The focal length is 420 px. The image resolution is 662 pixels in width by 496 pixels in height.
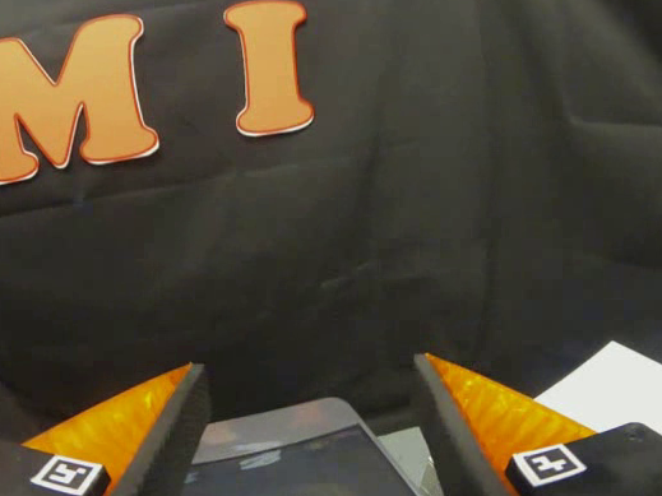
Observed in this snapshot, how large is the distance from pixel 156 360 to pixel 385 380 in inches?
24.04

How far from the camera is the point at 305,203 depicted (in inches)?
33.16

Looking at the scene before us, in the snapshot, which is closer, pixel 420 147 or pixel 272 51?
pixel 272 51

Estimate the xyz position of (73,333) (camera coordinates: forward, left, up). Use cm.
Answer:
(79.5, 56.9, -23.7)

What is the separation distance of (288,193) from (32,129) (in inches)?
21.04

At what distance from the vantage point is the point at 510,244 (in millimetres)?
958

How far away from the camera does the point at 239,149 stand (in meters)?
0.76

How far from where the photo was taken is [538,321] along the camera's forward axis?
0.97 m

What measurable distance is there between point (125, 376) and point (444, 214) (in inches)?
34.56

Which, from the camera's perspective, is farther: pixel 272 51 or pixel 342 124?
pixel 342 124

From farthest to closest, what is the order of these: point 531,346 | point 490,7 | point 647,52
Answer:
point 531,346
point 490,7
point 647,52

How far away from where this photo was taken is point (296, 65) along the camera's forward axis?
0.74 metres

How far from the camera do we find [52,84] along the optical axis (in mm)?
587

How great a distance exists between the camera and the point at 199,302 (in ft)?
2.79

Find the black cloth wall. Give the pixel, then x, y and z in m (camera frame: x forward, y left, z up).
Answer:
(501, 149), at (0.908, -0.408, 0.256)

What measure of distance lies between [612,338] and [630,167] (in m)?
0.47

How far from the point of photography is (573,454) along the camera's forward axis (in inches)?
2.95

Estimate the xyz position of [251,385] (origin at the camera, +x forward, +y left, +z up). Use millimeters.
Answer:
(972, 189, -394)

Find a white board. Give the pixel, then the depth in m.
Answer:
(635, 394), 0.460 m
